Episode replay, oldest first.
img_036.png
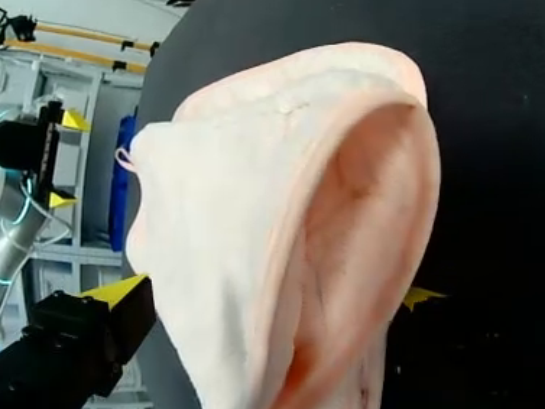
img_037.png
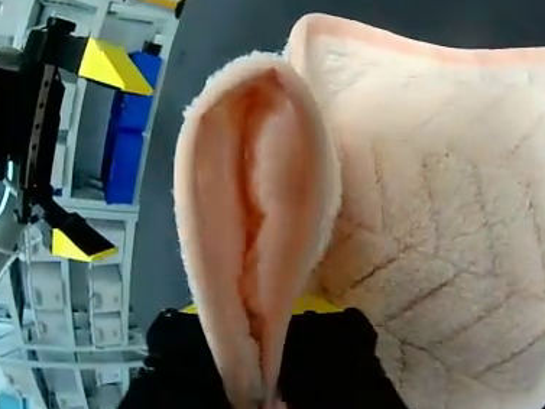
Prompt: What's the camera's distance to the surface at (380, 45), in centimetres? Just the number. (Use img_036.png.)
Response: 11

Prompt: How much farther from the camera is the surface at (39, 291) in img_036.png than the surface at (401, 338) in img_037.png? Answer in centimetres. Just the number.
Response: 156

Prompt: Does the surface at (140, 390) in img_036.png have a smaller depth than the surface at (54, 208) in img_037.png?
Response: no

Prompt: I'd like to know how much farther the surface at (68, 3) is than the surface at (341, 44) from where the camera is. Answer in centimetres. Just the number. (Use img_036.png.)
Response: 132

